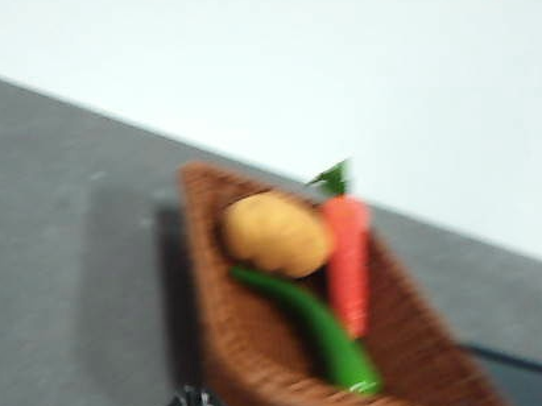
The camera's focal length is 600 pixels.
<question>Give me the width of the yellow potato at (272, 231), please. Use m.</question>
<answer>To grasp the yellow potato at (272, 231), the gripper must open about 0.065 metres.</answer>
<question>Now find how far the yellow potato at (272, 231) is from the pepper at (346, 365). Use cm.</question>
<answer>The estimated distance from the yellow potato at (272, 231) to the pepper at (346, 365) is 14.2 centimetres.</answer>
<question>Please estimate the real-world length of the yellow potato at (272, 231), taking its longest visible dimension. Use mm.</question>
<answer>Taking its longest dimension, the yellow potato at (272, 231) measures about 92 millimetres.</answer>
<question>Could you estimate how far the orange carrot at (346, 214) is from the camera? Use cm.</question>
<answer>The orange carrot at (346, 214) has a depth from the camera of 51.7 centimetres.</answer>
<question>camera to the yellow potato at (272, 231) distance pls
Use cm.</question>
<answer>Along the camera's viewing axis, the yellow potato at (272, 231) is 47.6 centimetres out.</answer>
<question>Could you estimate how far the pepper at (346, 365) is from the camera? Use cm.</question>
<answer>The distance from the camera to the pepper at (346, 365) is 37.6 centimetres.</answer>
